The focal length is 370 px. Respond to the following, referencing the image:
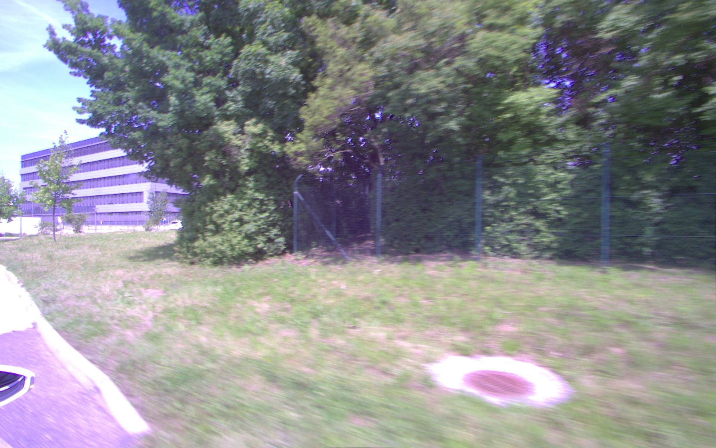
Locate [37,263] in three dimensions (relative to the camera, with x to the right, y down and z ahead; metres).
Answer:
(-10.98, 1.06, 12.51)

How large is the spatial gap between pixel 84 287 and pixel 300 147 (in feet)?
19.0

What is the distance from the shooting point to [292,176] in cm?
1230

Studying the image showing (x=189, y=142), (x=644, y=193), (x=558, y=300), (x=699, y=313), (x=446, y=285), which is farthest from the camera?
(x=189, y=142)

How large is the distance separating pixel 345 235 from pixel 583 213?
25.4ft

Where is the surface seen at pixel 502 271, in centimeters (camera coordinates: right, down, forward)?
(300, 82, 763)

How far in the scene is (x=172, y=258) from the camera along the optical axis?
40.1 feet

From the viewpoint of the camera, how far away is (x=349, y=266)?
963 centimetres

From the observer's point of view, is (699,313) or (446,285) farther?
(446,285)

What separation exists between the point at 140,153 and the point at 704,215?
16245 millimetres

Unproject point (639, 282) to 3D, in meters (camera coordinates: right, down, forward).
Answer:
(4.92, 0.86, 6.42)

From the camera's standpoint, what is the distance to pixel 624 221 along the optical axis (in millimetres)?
8556

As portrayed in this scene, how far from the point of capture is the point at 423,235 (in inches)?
422

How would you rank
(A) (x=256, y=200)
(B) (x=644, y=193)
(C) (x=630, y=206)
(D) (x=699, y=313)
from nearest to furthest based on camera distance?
(D) (x=699, y=313)
(B) (x=644, y=193)
(C) (x=630, y=206)
(A) (x=256, y=200)

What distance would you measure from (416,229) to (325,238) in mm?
4771

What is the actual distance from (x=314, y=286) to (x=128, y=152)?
1008cm

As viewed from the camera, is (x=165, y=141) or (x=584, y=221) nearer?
(x=584, y=221)

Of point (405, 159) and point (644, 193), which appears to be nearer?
point (644, 193)

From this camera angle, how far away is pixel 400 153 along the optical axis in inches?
421

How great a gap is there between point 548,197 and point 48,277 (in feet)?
42.0

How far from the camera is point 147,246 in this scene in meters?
16.0

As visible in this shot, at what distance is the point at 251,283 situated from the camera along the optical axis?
7.90 metres

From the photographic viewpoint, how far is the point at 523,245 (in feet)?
31.0
